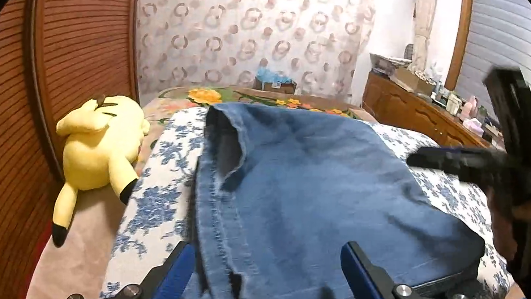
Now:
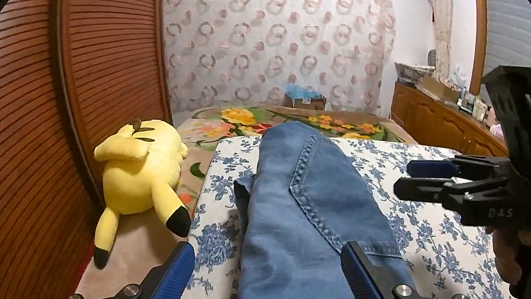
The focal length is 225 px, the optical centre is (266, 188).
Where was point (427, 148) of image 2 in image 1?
[394, 129]
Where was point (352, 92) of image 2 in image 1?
[323, 79]
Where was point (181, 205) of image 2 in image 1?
[136, 177]
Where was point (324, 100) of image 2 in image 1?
[294, 85]
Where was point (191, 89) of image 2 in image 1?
[161, 69]
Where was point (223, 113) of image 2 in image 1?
[191, 93]
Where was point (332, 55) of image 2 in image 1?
[306, 41]
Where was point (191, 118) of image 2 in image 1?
[157, 98]
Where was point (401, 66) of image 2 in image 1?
[376, 56]
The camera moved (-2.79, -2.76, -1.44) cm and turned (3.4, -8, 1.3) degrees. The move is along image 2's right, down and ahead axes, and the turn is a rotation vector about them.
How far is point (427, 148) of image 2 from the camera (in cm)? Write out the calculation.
Match in image 1: (394, 129)
Lens distortion: too large to triangulate
Estimated depth ≈ 46.6 cm
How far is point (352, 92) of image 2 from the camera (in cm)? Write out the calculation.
Match in image 1: (323, 79)
Lens distortion: too large to triangulate
Estimated depth ≈ 191.9 cm
